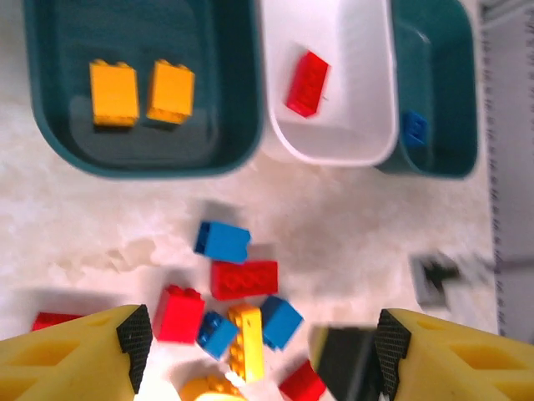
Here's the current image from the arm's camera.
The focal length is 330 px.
### Suppose the arm on whichever side of the frame is closer handles the white tub @ (353, 131). Is that the right-side arm?
yes

### To make the yellow brick @ (171, 92) bump the chunky blue brick @ (280, 319) by a sideways shove, should the shove go rightward or leftward, as the camera sees it?
rightward

### Which has less clearance from the photo's top edge, the chunky blue brick @ (280, 319) or the yellow brick @ (171, 92)?
the yellow brick

### After applying np.flipud to the image, which would appear higher, the yellow brick @ (171, 92) or the chunky yellow-orange plastic brick @ (245, 362)?
the chunky yellow-orange plastic brick

### After turning the image a quarter turn clockwise, would the chunky blue brick @ (280, 319) sit below or above the yellow brick @ (171, 92)?
below

